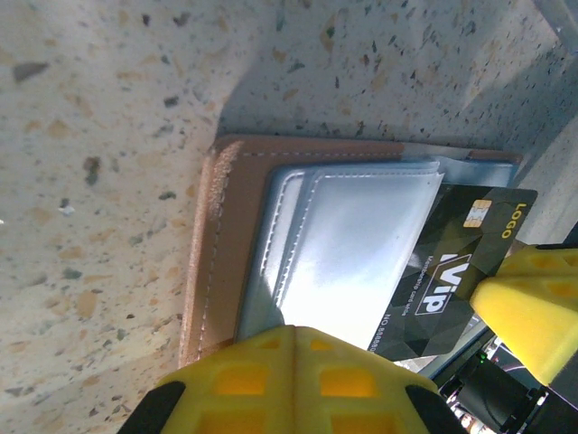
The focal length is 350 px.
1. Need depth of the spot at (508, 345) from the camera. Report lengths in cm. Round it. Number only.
14
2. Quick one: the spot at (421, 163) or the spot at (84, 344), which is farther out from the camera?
spot at (421, 163)
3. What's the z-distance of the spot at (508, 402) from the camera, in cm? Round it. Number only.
37
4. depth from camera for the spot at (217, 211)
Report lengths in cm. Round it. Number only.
6
